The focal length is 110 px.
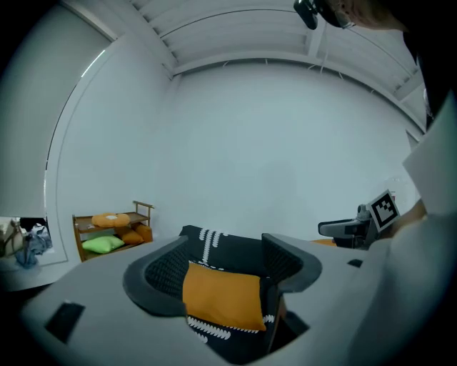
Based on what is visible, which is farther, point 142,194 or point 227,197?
point 142,194

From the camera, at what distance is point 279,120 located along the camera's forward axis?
86.0 centimetres

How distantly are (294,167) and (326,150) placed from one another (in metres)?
0.359

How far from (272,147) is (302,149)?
0.267 m

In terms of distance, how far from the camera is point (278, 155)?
33.06 inches

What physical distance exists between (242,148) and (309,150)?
60.0 cm

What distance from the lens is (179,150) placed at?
107.0 cm

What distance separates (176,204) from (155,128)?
3.369 feet

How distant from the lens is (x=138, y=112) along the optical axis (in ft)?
2.902

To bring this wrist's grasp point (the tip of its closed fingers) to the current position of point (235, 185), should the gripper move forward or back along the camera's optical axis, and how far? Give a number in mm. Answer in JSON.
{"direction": "forward", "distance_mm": 790}

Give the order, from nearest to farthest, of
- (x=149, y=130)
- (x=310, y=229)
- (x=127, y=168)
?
(x=310, y=229), (x=127, y=168), (x=149, y=130)

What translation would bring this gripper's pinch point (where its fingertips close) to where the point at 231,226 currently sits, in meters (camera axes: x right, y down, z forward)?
(0.025, 0.311, 0.766)

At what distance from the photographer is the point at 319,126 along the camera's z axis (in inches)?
29.85

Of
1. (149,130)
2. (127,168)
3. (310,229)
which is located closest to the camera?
(310,229)

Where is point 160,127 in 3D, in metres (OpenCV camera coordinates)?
(-0.876, -0.751, 1.186)

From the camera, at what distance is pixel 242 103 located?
95.7cm

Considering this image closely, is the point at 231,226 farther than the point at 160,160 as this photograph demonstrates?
No

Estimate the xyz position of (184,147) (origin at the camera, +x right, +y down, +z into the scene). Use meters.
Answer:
(-0.448, -0.392, 1.060)

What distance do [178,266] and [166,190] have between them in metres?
1.181

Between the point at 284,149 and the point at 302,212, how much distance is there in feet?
1.783

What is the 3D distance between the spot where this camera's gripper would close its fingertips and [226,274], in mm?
698

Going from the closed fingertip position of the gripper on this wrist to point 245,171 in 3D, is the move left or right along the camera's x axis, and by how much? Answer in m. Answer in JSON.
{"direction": "right", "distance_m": 0.144}

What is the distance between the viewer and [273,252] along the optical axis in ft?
0.228

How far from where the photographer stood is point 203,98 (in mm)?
1079

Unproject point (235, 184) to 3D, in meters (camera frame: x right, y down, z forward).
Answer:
(0.068, 0.000, 0.903)

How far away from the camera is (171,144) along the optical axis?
1.107 metres

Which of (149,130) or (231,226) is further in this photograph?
(149,130)
